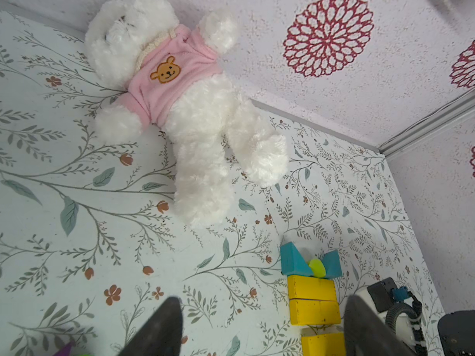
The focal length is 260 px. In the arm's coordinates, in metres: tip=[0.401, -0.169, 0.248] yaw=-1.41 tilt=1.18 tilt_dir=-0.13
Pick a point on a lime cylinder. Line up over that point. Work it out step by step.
Lime cylinder: pixel (317, 268)
Spot straight below the gripper: (126, 340)
Error right in the image ≈ 0.246 m
Error up in the image ≈ 0.095 m
Image right, in the arm's axes = (cos(yaw), sin(yaw)) = (cos(-1.41), sin(-1.41)) = (0.160, -0.987)
Image up, in the arm's axes = (-sin(yaw), cos(yaw)) = (0.987, 0.160)
Move = error right * image right + error up * image up = 0.246 * (0.160, -0.987) + 0.095 * (0.987, 0.160) = (0.133, -0.228) m
Target = tip + move = (0.401, -0.169) + (0.133, -0.228) = (0.534, -0.397) m
Distance to move = sqrt(0.133^2 + (-0.228)^2) = 0.264 m
Lined up to begin with (within 0.02 m)? 0.264 >= 0.02, so no
